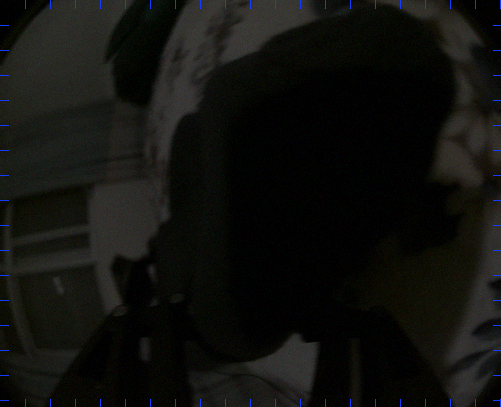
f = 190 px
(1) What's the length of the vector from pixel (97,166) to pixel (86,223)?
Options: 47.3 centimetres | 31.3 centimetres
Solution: 47.3 centimetres
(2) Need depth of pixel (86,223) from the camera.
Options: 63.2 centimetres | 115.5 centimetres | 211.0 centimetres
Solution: 115.5 centimetres
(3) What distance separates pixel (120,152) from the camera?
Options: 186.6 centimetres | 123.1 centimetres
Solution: 123.1 centimetres
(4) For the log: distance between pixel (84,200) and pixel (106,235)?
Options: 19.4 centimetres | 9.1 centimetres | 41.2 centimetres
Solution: 41.2 centimetres
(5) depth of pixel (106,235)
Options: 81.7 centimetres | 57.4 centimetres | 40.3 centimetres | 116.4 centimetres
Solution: 116.4 centimetres
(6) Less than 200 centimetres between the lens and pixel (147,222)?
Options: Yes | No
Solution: Yes
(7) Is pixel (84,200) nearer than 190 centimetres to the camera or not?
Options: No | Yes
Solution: Yes
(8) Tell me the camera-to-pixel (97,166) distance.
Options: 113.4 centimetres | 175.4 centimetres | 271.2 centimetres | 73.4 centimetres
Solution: 113.4 centimetres
